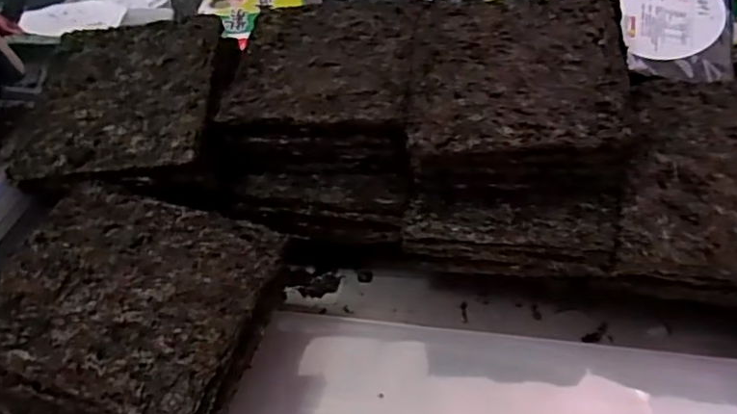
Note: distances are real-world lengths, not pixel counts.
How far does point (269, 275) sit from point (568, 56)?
32.0 cm

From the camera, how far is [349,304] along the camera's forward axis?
2.026 ft

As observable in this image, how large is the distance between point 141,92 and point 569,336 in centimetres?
47.4

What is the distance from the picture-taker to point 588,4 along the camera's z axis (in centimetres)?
56.8

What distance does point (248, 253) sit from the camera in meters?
0.504

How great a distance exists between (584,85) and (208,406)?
0.393 meters

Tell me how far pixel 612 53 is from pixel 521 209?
155 mm

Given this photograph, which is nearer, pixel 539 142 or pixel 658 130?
pixel 539 142

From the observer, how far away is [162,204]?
0.542 meters

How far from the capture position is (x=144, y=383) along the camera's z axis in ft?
1.378

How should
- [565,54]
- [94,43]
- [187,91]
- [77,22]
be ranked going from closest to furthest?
[565,54], [187,91], [94,43], [77,22]

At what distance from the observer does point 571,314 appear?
0.575 m

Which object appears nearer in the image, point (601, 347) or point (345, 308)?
point (601, 347)

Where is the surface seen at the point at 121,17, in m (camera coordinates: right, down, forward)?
(-0.385, -0.296, 0.964)

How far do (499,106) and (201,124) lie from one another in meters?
0.267

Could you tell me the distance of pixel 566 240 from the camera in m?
0.502

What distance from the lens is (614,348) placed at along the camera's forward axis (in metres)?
0.544

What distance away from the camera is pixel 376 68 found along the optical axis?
0.589 meters

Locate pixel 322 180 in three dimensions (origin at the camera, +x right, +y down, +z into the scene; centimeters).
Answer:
(-4.5, -2.6, 59.8)

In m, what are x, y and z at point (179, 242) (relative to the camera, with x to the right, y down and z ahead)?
(-0.158, 0.029, 0.511)

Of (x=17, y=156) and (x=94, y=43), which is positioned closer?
(x=17, y=156)

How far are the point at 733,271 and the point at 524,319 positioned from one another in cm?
18.6

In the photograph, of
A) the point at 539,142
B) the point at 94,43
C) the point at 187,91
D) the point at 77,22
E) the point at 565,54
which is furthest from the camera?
the point at 77,22
